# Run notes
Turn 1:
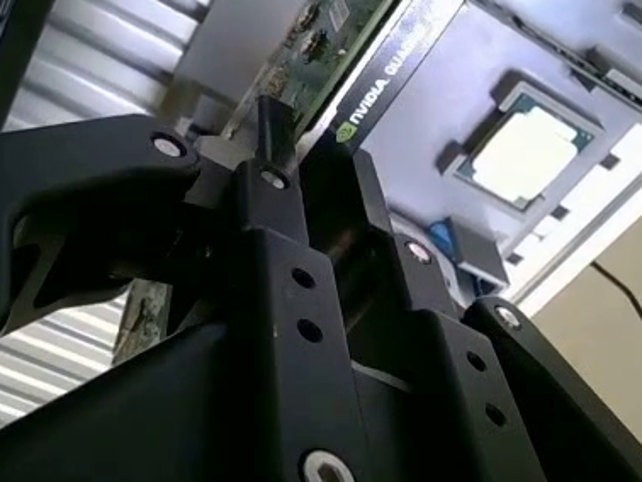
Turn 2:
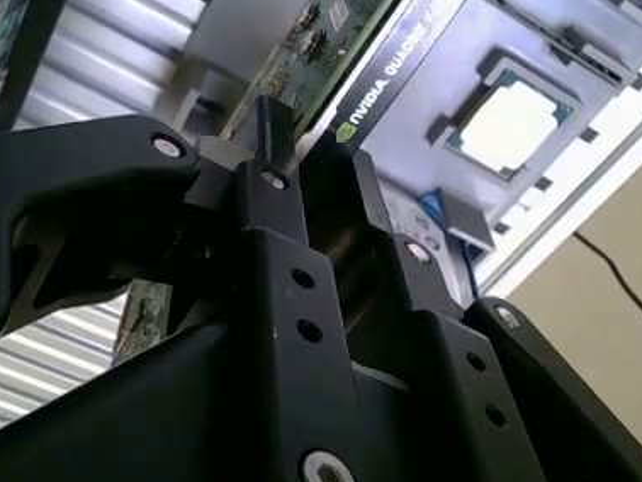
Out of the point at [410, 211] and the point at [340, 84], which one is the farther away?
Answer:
the point at [410, 211]
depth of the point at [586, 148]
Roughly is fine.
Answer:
around 40 centimeters
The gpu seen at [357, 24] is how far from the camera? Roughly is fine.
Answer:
around 13 centimeters
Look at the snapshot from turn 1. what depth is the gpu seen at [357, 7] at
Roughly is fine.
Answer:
around 13 centimeters
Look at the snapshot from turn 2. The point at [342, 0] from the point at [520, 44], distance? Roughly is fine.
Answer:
around 24 centimeters
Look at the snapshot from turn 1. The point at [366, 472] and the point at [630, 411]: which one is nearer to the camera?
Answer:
the point at [366, 472]
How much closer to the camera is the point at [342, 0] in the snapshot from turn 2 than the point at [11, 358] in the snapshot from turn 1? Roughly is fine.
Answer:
31 centimeters
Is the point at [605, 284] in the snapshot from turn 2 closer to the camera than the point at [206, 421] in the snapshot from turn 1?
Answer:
no
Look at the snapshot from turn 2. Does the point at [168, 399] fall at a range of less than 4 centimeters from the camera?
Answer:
no
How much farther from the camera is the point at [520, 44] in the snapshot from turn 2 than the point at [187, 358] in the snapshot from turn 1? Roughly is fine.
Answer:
27 centimeters
